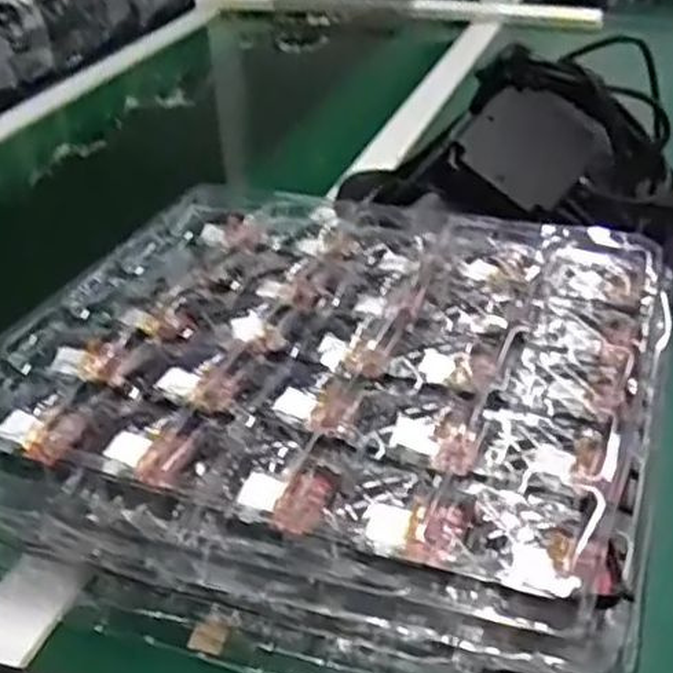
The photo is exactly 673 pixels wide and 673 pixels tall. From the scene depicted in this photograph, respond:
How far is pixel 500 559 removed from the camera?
0.289 metres

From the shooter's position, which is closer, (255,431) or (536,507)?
(536,507)

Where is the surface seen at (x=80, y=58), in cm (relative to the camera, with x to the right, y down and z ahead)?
(-35.9, -38.4, 124.2)

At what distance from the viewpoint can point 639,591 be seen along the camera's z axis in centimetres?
29.0

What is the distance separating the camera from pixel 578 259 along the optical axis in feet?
1.521

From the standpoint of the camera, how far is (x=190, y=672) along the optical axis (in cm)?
34.5

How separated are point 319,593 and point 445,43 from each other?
3.675 ft

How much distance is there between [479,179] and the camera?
59.4cm

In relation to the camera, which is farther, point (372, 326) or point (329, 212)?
point (329, 212)

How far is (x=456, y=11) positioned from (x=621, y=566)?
105.4 centimetres

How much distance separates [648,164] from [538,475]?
1.267ft

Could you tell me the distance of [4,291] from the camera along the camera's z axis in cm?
107.4

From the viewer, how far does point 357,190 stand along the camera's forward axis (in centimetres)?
69.6

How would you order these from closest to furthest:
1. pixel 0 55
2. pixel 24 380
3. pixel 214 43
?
pixel 24 380, pixel 0 55, pixel 214 43

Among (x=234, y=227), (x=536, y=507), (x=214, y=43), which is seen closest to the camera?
(x=536, y=507)

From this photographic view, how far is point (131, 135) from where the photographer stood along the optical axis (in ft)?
4.588

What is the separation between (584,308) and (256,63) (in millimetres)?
1226

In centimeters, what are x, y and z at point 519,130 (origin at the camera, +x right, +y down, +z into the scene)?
(12.6, -14.0, 61.2)

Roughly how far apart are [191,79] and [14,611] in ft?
4.091

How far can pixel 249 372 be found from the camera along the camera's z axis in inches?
15.51

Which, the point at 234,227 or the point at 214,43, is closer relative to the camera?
the point at 234,227

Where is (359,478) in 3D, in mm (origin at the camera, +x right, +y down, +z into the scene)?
(9, 55, 324)

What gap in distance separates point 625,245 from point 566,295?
5.1 cm
